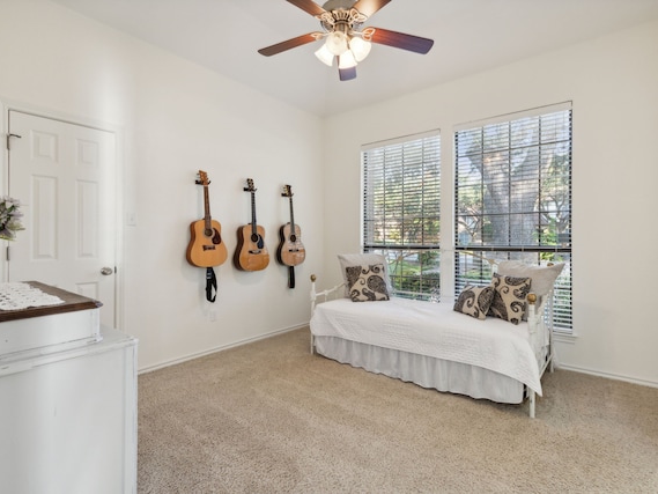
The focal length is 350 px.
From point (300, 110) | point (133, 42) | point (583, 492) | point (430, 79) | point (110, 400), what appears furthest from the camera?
point (300, 110)

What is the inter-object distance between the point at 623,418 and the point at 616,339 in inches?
33.0

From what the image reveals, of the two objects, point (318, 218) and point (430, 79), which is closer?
point (430, 79)

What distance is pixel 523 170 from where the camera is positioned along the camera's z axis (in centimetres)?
315

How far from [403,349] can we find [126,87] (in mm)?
3111

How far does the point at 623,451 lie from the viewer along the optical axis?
178 centimetres

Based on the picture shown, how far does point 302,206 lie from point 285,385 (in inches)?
93.8

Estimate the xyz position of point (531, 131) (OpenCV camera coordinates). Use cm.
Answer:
(187, -106, 312)

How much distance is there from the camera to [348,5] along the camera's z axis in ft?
6.68

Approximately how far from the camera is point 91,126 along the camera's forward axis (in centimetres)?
274

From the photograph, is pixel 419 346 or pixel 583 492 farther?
pixel 419 346

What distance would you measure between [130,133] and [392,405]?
297cm

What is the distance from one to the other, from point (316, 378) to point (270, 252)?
5.67 ft

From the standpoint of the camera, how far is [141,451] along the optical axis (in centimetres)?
189

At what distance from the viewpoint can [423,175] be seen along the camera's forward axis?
3858 millimetres

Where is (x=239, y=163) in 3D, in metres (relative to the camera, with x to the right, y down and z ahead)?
(-0.95, -0.89, 3.77)

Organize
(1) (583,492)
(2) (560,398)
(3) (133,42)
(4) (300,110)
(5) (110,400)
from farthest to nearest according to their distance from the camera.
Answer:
(4) (300,110) → (3) (133,42) → (2) (560,398) → (1) (583,492) → (5) (110,400)

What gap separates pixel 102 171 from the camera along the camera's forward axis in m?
2.81

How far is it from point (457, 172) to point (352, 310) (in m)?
1.83

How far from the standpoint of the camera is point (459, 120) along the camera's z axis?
11.6 feet

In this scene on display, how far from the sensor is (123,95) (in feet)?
9.57

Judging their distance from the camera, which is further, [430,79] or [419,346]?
[430,79]

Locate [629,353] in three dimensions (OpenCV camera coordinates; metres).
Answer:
(2.40, 0.85, 2.67)
